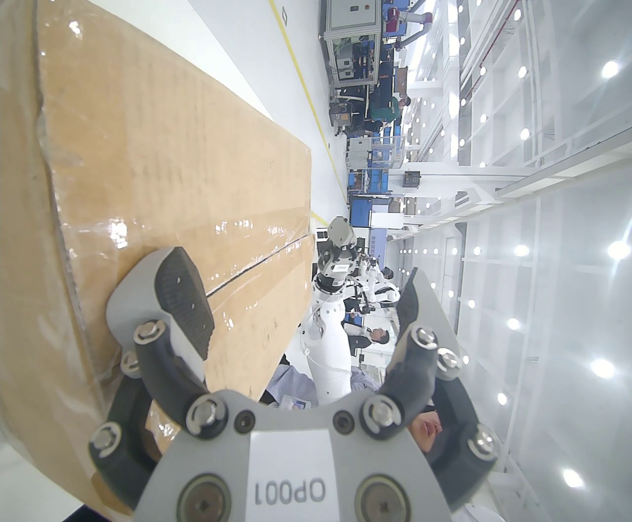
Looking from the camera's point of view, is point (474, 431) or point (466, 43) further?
point (466, 43)

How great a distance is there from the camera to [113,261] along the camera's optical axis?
7.6cm

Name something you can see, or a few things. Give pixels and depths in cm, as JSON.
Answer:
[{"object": "box", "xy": [163, 163], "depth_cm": 9.8}]

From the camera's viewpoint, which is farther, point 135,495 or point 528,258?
point 528,258

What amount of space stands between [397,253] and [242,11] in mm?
6898

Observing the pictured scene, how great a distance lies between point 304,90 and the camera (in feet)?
9.662

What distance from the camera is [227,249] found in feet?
0.475

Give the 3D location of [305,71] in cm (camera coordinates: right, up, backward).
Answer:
(7.7, 237.4, -294.9)

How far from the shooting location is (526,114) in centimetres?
383.2

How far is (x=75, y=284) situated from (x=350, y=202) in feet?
25.675

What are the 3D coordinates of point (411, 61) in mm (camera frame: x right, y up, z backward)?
(2821, 4962, -5689)

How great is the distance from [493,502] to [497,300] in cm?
390.8

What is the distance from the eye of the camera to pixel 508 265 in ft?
14.519

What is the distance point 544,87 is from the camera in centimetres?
336.6

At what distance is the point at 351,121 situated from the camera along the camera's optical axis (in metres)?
4.858

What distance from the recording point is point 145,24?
0.237 meters

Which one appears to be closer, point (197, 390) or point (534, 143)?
point (197, 390)
